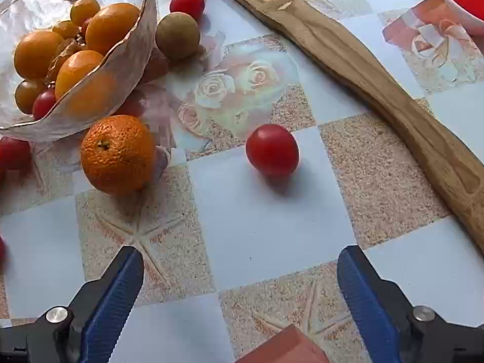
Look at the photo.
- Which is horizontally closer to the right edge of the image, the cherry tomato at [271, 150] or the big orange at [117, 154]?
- The cherry tomato
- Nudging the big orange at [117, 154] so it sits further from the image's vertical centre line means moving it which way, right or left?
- Left
